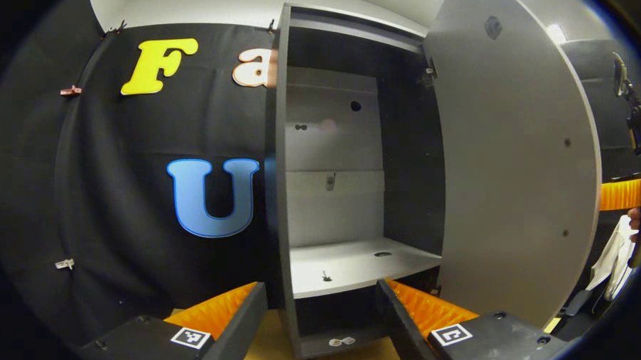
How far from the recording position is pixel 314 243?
2.131ft

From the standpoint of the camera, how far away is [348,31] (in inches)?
15.40

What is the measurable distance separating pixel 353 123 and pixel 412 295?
647mm

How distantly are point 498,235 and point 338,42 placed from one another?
571mm

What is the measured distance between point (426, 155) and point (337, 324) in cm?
53.9

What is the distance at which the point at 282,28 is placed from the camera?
1.121 ft

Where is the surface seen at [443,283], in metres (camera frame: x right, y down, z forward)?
(0.285, 0.275, 0.423)

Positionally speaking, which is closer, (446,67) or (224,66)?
(446,67)

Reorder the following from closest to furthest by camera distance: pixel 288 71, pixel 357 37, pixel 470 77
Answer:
1. pixel 470 77
2. pixel 357 37
3. pixel 288 71

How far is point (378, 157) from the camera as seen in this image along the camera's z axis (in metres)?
0.719

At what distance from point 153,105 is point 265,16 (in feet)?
2.619

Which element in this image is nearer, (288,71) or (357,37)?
(357,37)

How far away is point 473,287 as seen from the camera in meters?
0.341

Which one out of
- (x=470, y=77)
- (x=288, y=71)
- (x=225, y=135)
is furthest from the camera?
(x=225, y=135)

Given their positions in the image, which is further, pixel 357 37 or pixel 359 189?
pixel 359 189

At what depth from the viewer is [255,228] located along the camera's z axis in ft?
2.515

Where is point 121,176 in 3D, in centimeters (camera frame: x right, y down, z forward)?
(-70.2, -1.0, 57.7)

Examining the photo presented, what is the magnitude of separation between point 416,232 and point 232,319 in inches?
21.97

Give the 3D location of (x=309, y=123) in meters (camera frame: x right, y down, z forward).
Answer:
(-0.032, -0.191, 0.651)

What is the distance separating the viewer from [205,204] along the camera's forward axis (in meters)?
0.700

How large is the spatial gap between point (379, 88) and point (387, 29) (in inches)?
12.18

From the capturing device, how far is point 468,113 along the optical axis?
1.217ft

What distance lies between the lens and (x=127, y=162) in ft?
1.934
